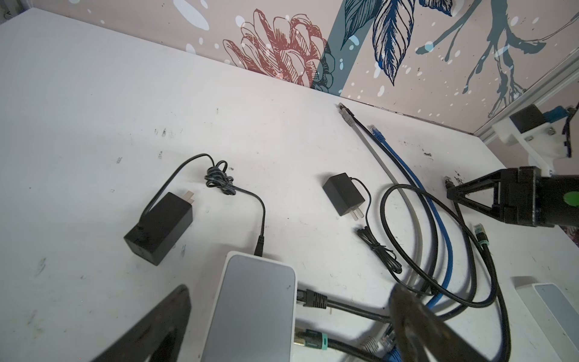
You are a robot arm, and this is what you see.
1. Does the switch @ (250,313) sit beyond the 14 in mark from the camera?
no
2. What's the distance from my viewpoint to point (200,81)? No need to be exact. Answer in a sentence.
It's about 14 in away.
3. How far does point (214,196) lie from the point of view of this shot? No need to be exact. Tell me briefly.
9 in or so.
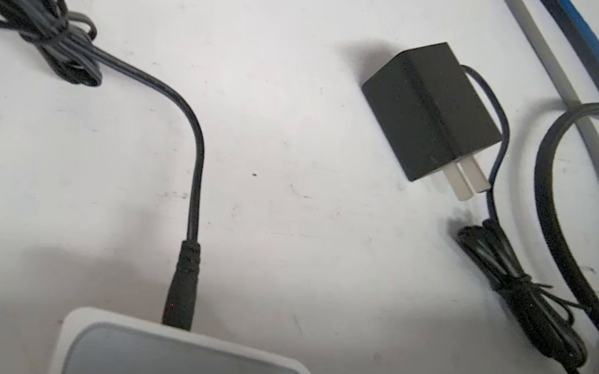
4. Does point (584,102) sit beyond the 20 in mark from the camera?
no
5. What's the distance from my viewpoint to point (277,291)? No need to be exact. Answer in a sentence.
It's about 6 in away.
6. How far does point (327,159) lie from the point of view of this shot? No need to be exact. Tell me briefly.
7 in or so.
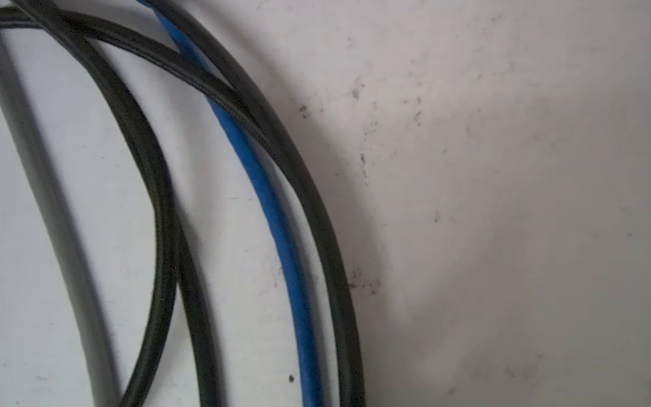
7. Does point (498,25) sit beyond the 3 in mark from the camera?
yes
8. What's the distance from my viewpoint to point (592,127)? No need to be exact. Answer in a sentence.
It's about 4 in away.
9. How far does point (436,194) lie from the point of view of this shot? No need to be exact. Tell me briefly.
4 in or so.
